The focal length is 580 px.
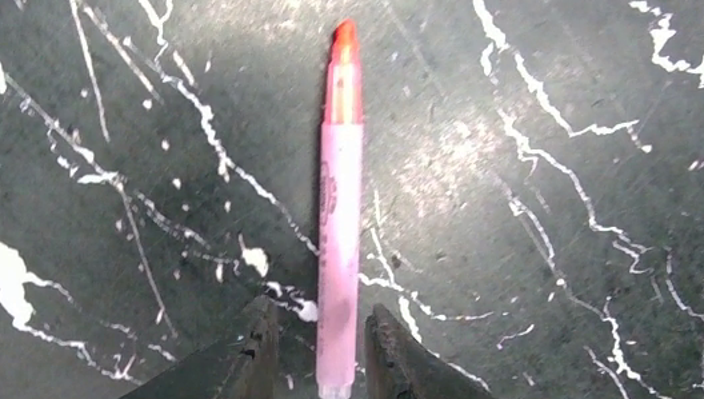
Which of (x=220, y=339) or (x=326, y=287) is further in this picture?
(x=326, y=287)

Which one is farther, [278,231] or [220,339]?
[278,231]

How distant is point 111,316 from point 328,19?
0.334 ft

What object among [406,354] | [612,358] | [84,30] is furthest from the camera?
[612,358]

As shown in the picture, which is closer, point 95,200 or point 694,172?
point 95,200

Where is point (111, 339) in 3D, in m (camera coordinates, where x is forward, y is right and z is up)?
(0.161, -0.069, -0.040)

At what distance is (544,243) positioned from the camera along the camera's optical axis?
0.179m

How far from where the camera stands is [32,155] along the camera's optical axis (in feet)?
0.484

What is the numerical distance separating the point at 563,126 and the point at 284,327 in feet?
0.332

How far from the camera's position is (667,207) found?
0.185 m

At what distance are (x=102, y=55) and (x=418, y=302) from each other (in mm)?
112

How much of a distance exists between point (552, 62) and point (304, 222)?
84mm

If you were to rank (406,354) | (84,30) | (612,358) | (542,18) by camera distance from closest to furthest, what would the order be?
(406,354), (84,30), (542,18), (612,358)

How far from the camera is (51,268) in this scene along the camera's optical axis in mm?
154

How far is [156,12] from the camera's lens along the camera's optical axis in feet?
0.482

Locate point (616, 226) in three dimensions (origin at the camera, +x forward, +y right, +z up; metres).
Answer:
(0.183, 0.082, -0.009)

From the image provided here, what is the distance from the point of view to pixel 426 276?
174mm

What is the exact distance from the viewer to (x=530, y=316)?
0.183m

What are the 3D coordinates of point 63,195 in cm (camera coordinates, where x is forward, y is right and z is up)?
(15.1, -7.7, 0.1)

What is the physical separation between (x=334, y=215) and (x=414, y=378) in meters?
0.072

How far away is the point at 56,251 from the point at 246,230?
0.170 ft

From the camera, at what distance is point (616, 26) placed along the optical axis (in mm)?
170

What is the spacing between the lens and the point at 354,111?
0.500 ft
